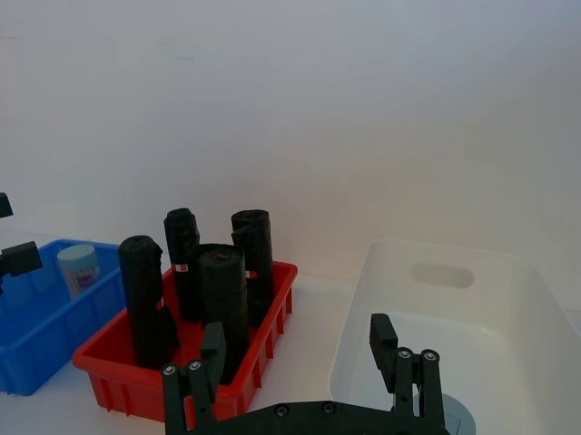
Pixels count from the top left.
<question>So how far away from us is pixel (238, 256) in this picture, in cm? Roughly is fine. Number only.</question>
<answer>34</answer>
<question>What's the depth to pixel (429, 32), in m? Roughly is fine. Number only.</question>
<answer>0.44</answer>
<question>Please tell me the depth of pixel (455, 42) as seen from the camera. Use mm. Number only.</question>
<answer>436</answer>
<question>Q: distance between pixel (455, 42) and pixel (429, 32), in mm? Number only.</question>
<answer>33</answer>
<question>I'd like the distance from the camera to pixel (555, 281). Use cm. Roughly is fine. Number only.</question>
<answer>51</answer>
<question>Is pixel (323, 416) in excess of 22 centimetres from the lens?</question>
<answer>no</answer>
